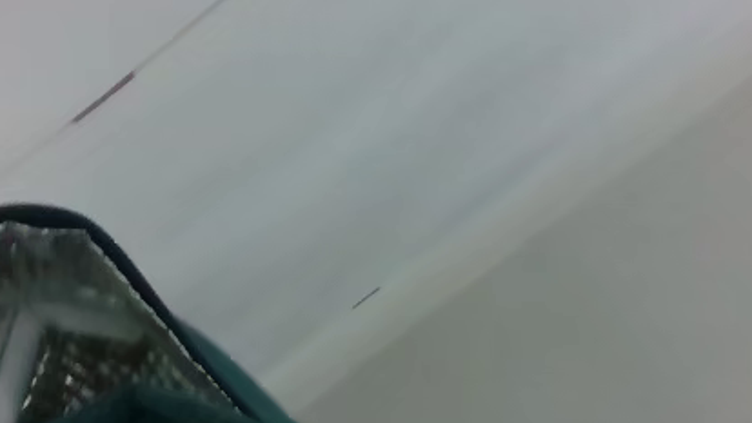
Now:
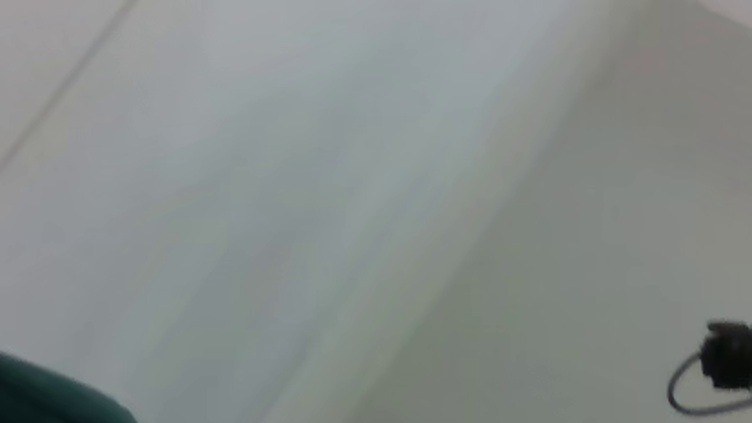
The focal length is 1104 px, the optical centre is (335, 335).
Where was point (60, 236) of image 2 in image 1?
[327, 25]
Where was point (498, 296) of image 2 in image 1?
[727, 168]
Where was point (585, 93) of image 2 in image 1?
out of view
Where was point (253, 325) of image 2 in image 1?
[474, 145]
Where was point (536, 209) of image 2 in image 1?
out of view
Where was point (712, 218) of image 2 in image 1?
out of view
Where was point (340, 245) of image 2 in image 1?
[592, 82]
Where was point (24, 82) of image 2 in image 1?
out of view
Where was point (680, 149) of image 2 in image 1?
out of view
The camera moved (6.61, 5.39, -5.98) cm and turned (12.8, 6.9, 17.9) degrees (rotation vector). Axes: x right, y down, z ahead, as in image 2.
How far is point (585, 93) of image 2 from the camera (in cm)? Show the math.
In image 1: out of view, so can't triangulate
Depth ≈ 187.1 cm
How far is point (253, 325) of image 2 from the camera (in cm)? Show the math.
In image 1: (474, 145)
Lens distortion: small
Without the rotation = (474, 145) rotated by (-12.8, -6.9, -17.9) degrees = (315, 378)
Shift in x = 315 - 253 = 62 px
Pixels from centre = 315 - 335 = -20 px
Depth = (focal length * move right - pixels from centre * move ahead) / shift = (1104 * 6.61 - (-20) * (-5.98)) / 62 = (7297.44 - 119.6) / 62 = 7177.84 / 62 = 115.8 cm
